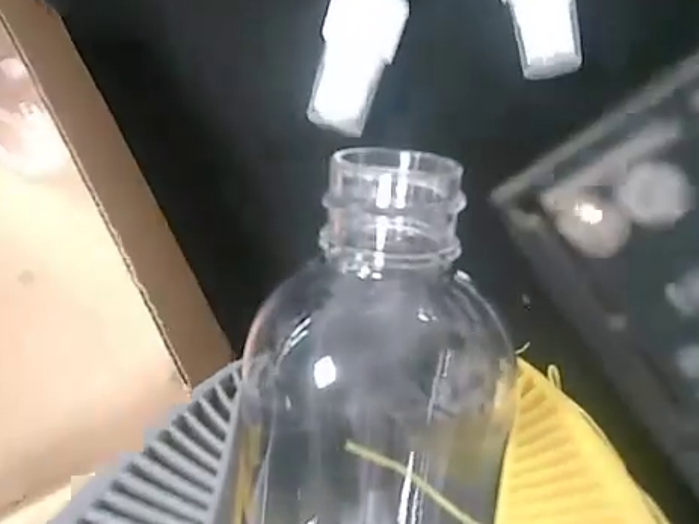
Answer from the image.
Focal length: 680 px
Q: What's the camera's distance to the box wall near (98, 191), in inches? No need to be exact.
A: Around 8 inches.
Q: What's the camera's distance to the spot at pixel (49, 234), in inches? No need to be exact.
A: Around 10 inches.
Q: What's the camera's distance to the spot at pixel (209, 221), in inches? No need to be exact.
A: Around 9 inches.
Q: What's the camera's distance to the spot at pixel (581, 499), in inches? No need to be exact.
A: Around 4 inches.
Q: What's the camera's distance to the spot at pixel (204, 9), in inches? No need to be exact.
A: Around 10 inches.
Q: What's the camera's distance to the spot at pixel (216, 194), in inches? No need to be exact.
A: Around 9 inches.
